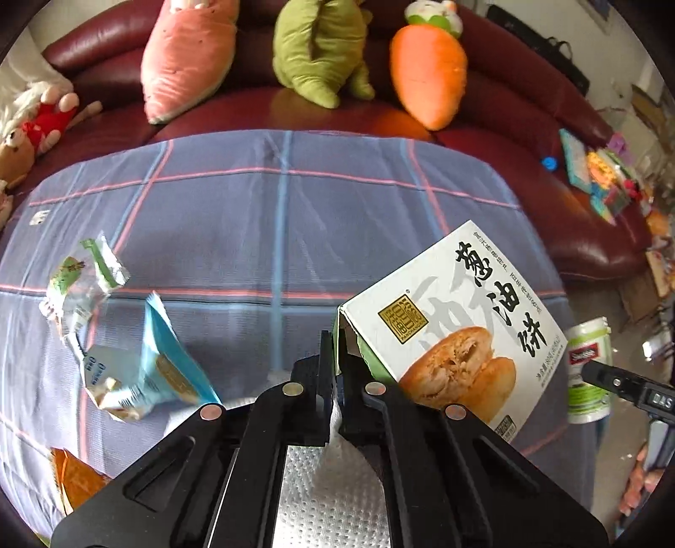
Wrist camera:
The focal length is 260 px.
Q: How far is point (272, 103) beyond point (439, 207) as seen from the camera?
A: 0.196 m
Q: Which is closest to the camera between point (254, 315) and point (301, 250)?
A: point (254, 315)
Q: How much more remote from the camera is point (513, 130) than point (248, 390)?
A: 0.553 m
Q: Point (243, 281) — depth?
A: 0.198 m
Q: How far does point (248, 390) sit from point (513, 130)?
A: 1.149 m
